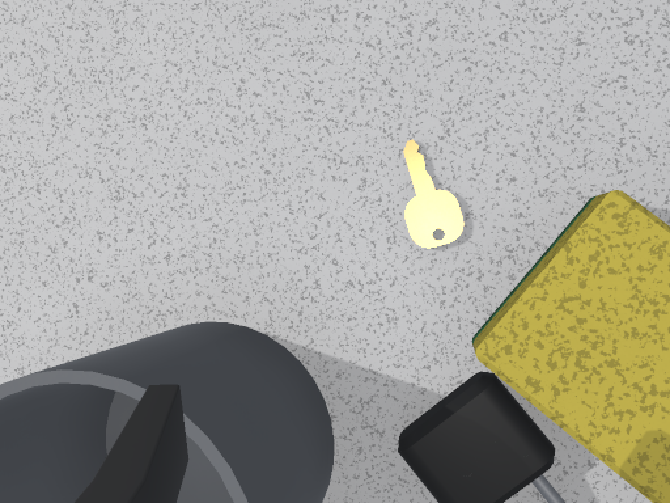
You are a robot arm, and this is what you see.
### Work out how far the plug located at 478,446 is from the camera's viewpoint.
The plug located at 478,446 sits about 0.188 m away.

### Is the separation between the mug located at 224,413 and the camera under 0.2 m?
yes

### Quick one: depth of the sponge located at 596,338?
The sponge located at 596,338 sits about 0.174 m away.

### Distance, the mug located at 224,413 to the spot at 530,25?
Looks like 0.157 m.

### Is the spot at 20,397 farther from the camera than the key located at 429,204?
no

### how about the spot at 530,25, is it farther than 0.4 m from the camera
no

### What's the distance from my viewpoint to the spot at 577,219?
I'd say 0.189 m.

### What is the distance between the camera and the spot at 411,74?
Looks like 0.207 m.

